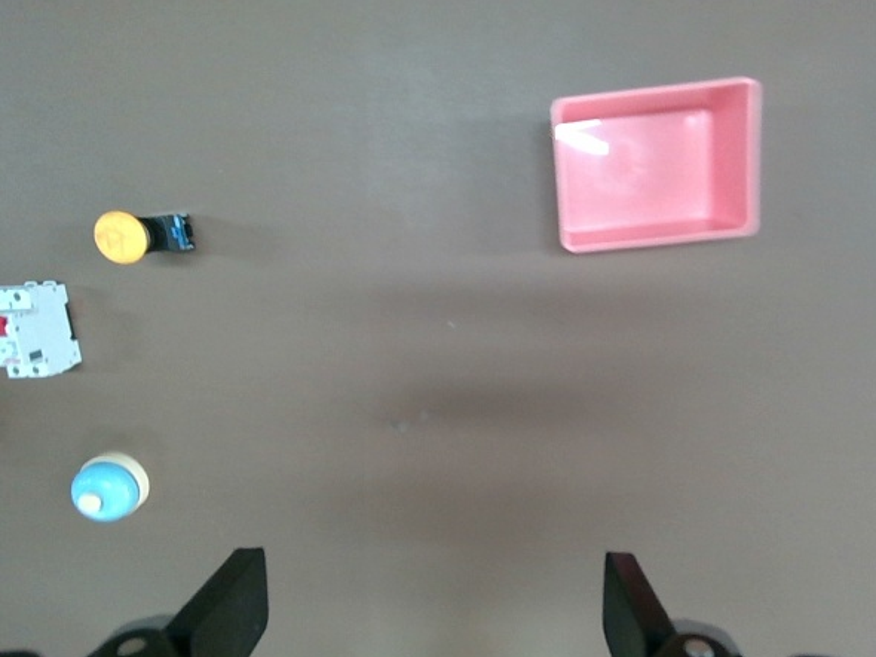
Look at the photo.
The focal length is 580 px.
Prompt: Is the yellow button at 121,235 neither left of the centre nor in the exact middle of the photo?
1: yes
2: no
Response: 2

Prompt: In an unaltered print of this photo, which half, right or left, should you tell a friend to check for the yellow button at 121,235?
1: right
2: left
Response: 2

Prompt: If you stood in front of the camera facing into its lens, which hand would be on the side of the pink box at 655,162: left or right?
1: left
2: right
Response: 1

